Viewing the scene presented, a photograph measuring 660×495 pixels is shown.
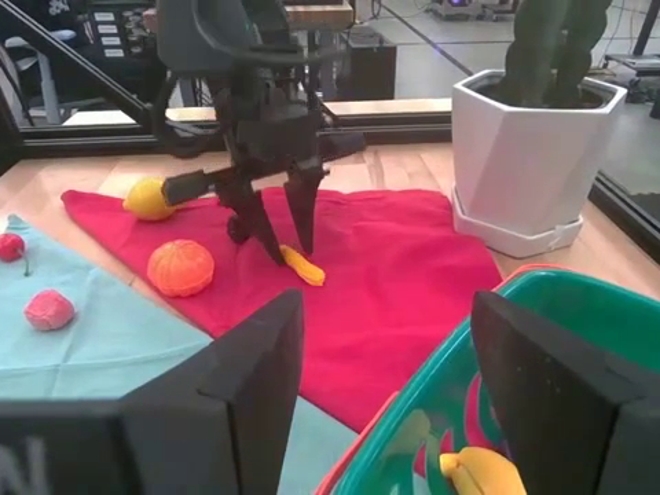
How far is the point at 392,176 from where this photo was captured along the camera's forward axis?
550mm

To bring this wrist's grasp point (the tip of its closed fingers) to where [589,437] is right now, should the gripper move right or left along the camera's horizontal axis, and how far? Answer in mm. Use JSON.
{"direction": "right", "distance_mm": 24}

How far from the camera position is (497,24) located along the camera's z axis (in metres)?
4.986

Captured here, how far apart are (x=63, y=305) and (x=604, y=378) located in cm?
37.3

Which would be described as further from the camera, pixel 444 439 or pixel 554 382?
pixel 444 439

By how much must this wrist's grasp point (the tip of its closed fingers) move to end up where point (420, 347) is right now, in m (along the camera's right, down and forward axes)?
(0.053, 0.054, 0.213)

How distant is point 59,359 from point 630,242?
0.510m

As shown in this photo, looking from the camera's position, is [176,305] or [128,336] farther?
[176,305]

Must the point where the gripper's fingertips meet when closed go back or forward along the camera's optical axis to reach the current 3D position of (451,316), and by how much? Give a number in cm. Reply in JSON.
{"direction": "forward", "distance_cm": 23.7}

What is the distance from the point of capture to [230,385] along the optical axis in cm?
6.4

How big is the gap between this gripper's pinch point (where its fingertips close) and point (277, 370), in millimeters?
34

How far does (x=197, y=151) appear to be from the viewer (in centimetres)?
60.6

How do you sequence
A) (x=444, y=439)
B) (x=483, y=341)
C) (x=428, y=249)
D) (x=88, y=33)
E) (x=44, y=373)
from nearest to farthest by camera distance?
(x=483, y=341)
(x=444, y=439)
(x=44, y=373)
(x=428, y=249)
(x=88, y=33)

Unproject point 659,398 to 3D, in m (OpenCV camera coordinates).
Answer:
(0.045, 0.021, 0.059)

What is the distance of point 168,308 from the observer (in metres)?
0.369

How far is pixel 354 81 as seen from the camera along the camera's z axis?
8.096 feet

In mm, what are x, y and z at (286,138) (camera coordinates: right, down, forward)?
(-33, -83, 339)

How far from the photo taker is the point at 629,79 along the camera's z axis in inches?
132.73

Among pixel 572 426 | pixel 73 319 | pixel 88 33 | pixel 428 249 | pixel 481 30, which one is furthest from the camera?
pixel 481 30

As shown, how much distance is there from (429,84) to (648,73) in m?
1.741

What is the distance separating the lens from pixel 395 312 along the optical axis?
35.3 cm

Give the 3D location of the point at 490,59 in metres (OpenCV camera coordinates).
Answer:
(1.409, -1.650, 3.862)

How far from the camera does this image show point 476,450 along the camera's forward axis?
238 mm

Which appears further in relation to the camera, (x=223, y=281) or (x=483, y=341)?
(x=223, y=281)

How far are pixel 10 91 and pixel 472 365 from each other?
675 mm

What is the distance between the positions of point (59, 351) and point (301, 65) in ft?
0.897

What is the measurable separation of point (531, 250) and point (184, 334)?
0.311 metres
